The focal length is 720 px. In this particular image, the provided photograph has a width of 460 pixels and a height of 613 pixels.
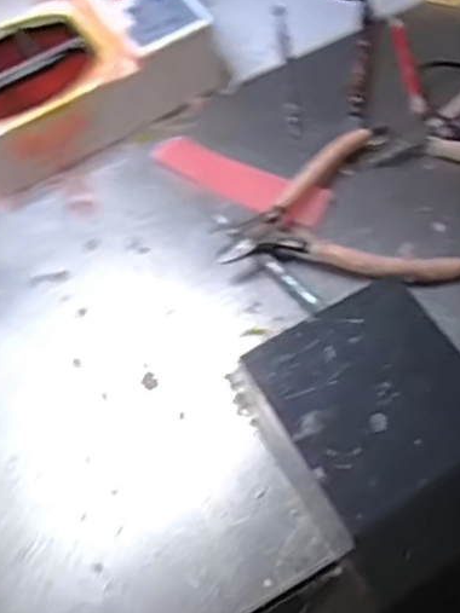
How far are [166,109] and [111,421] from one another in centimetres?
25.0

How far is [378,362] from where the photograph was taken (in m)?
0.307

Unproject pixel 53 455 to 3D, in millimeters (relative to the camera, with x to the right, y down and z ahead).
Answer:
(-95, 81, 398)

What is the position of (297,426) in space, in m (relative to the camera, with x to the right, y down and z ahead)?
(0.028, 0.050, 0.298)

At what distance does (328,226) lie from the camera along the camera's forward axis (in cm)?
45.7

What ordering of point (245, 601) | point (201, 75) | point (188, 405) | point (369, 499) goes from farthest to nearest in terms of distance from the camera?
point (201, 75), point (188, 405), point (245, 601), point (369, 499)

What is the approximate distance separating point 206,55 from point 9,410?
296mm

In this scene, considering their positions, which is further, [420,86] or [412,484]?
[420,86]

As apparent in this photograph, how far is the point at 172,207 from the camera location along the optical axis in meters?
0.476

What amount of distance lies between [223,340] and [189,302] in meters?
0.033

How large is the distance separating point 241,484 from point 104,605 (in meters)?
0.086

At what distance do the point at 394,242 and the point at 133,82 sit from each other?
0.214m

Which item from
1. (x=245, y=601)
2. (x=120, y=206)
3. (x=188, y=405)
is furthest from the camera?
(x=120, y=206)

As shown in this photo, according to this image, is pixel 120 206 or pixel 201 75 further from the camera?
pixel 201 75

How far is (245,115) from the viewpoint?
52.7 cm

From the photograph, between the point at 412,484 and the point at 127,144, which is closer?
the point at 412,484

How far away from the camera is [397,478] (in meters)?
0.282

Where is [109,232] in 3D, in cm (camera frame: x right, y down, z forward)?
(-7.8, -4.8, 47.6)

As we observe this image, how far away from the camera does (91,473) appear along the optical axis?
0.390 m

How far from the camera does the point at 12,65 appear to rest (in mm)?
515

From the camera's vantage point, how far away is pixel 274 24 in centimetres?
58.6

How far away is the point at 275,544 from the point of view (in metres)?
0.356

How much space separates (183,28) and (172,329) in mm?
214
